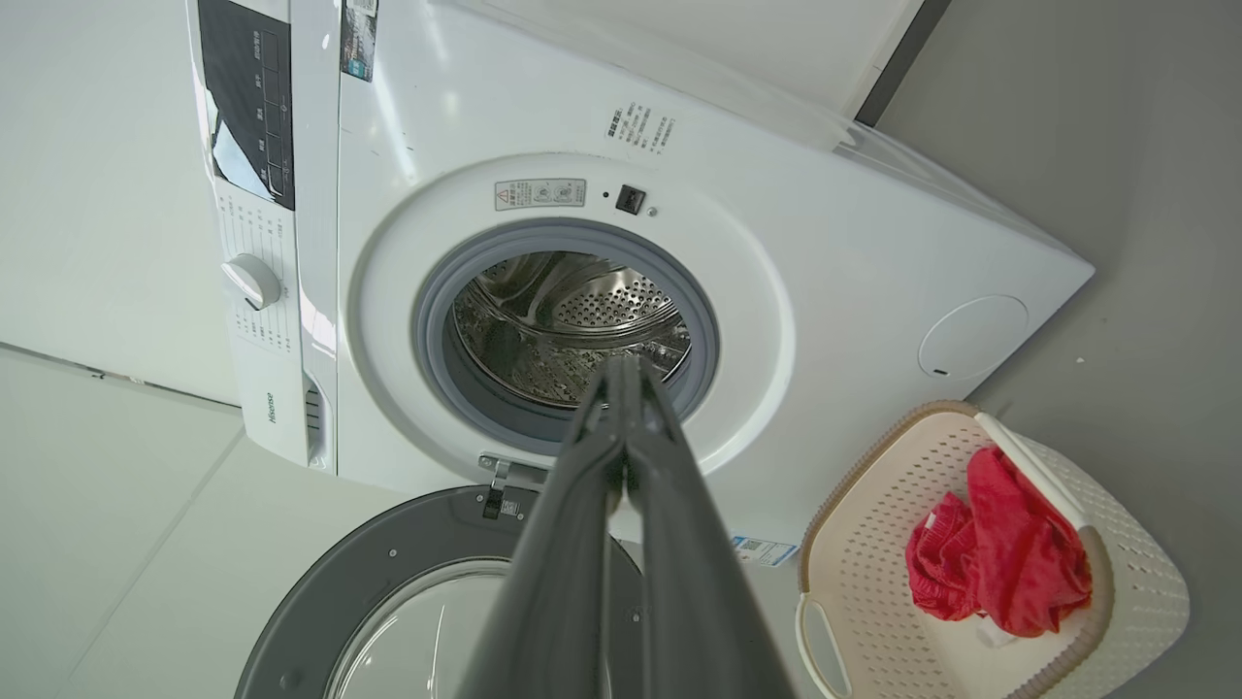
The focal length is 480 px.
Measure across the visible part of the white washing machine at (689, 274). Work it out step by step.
Physical size ≈ 83.8 cm
Edges: (219, 215), (1046, 320)
Size in the image = √((1046 - 219)² + (320 - 215)²) = 834 px
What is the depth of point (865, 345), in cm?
50.5
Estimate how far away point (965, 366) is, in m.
0.526
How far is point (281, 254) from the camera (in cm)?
46.0
